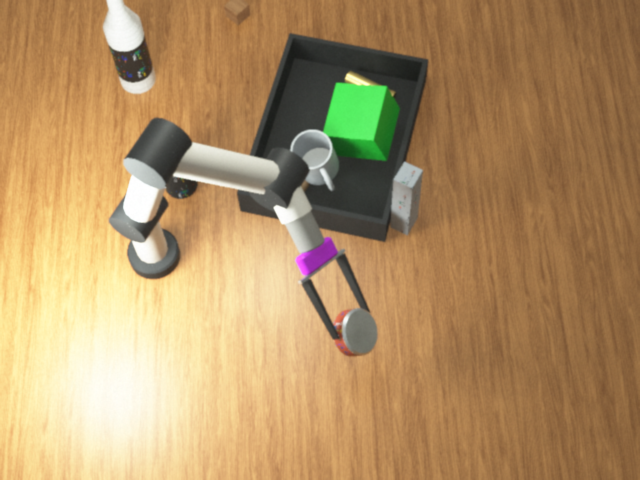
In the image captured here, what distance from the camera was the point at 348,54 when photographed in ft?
7.514

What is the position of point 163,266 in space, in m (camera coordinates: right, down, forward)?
(-0.303, 0.051, 2.097)

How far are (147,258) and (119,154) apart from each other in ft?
0.942

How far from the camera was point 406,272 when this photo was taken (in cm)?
211.6

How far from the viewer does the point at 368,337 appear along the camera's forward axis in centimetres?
193.5

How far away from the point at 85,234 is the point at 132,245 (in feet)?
0.389

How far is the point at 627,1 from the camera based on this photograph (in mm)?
2401

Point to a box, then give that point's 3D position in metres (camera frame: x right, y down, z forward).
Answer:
(406, 198), at (0.162, -0.078, 2.026)

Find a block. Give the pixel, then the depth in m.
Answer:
[237,11], 2.367 m

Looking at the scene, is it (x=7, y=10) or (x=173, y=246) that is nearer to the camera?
(x=173, y=246)

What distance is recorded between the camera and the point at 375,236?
2135 millimetres

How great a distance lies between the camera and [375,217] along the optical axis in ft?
7.118

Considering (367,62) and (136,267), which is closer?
(136,267)

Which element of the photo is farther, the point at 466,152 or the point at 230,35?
the point at 230,35

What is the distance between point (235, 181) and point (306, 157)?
423mm

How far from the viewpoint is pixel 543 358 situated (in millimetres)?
2029

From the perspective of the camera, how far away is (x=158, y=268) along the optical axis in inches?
82.49

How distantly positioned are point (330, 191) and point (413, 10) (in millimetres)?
497

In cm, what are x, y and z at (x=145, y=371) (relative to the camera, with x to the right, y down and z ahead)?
(-32.9, 24.8, 203.8)
